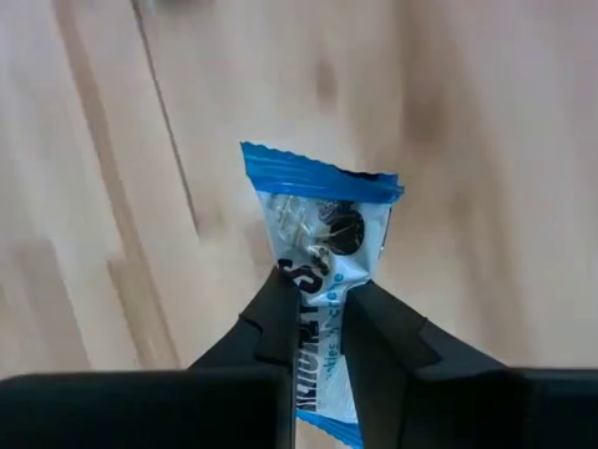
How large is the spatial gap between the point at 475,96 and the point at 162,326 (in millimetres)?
192

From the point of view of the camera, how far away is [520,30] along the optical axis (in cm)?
17.1

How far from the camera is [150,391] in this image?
0.111 feet

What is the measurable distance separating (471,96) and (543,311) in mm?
101

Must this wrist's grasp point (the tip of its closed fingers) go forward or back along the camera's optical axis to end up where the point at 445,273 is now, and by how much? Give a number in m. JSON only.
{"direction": "forward", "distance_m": 0.079}

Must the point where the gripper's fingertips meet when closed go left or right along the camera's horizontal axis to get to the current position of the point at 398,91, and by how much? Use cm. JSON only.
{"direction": "right", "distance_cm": 3.6}

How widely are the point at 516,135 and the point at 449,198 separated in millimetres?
39

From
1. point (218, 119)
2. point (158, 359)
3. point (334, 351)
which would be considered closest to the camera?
point (334, 351)

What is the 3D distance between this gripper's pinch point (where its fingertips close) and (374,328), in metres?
0.033

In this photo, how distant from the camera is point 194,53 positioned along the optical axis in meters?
0.197

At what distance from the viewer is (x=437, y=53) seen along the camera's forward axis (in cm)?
17.8

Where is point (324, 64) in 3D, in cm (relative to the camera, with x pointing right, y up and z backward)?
(1.2, 7.4, -18.7)

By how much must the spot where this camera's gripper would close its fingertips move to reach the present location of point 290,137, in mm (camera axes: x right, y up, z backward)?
(-13, 59, -85)

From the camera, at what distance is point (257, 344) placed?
0.065 meters

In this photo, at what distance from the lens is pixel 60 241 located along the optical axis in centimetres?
22.4

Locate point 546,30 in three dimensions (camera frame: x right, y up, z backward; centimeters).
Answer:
(10.4, 8.2, -17.0)

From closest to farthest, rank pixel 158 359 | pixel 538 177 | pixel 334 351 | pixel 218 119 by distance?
pixel 334 351
pixel 538 177
pixel 218 119
pixel 158 359

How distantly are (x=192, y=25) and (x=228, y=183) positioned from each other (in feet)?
0.260

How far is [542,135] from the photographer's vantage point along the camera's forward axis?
17.5cm

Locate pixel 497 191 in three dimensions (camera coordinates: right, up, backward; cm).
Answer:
(8.8, 1.5, -18.1)

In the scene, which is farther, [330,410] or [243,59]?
[243,59]

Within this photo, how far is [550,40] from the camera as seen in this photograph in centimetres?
17.0

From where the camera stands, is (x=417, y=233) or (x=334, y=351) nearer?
(x=334, y=351)

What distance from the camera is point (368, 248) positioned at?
0.298ft

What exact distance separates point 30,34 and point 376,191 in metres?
0.226

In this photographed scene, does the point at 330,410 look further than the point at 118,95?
No

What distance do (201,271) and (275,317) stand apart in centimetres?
14.3
